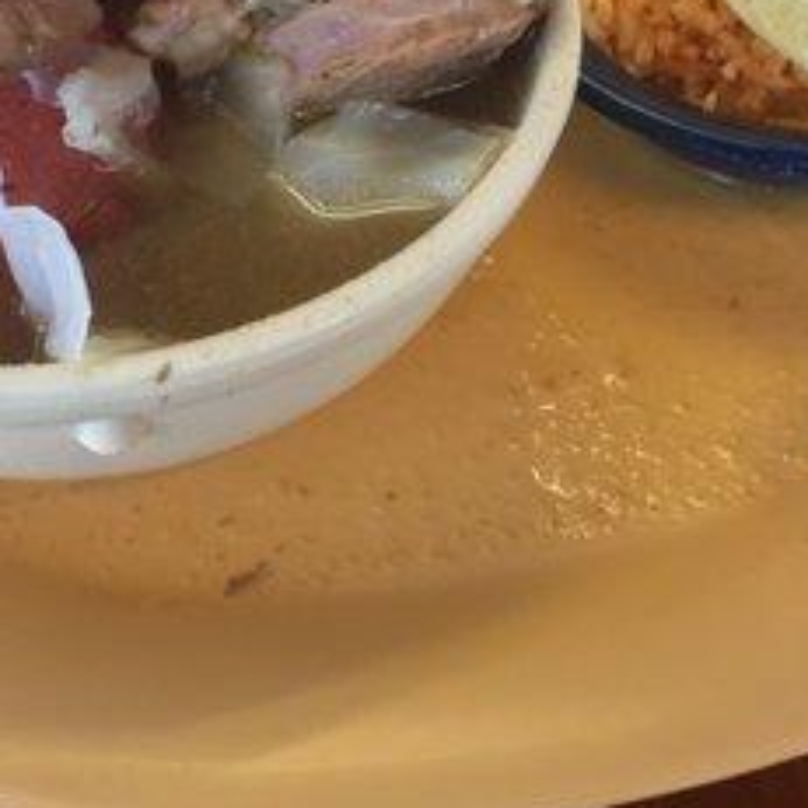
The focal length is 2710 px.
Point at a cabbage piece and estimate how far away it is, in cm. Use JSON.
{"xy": [386, 159], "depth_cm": 42.5}
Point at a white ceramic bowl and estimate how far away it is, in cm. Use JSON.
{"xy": [61, 397], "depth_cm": 38.1}
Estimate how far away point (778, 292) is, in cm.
47.9
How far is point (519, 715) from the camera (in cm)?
39.6
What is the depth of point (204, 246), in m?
0.424
